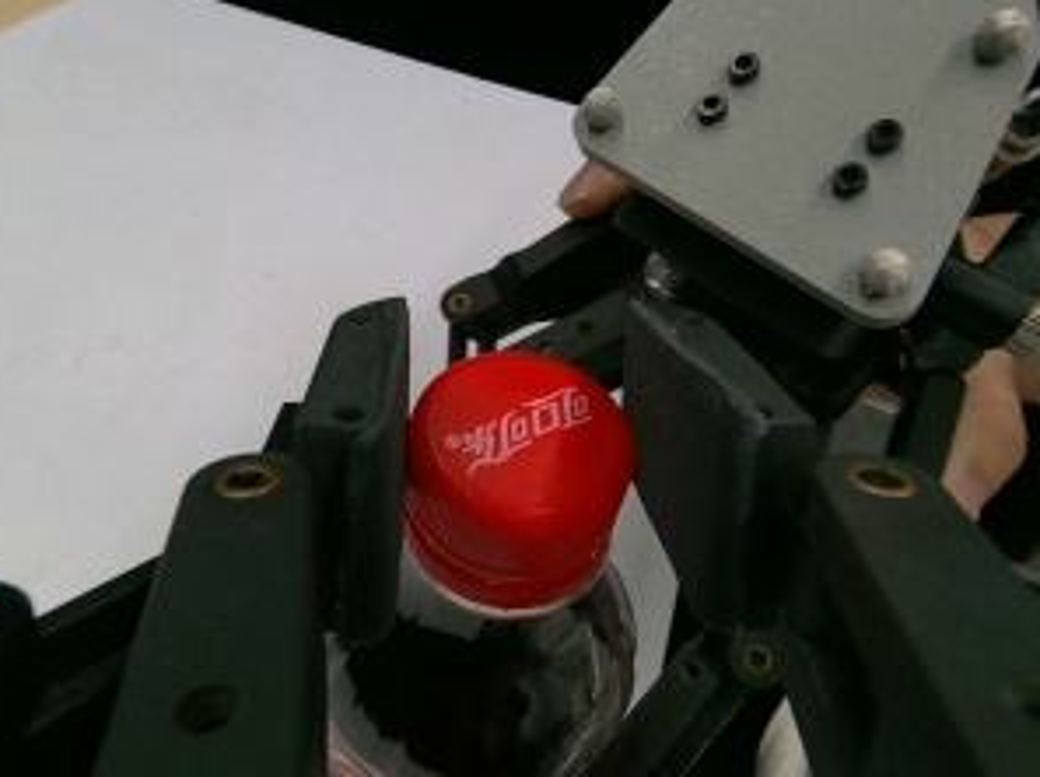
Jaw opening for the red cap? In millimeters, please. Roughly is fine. 28 mm
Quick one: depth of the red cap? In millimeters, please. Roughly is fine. 100 mm
